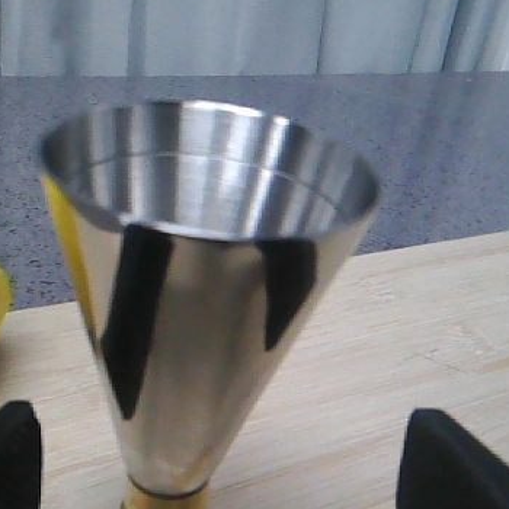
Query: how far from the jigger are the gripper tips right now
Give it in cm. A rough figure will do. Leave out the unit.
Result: 4
